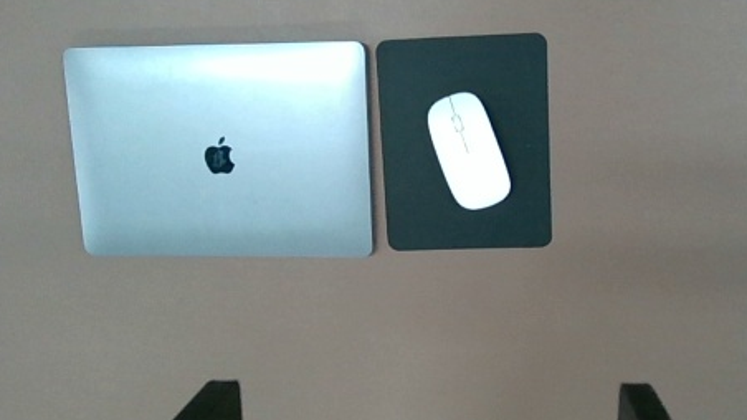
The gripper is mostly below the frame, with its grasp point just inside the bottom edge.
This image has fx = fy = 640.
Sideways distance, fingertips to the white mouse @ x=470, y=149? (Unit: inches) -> right: 0.4
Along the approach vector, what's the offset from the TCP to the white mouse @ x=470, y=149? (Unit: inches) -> 17.4
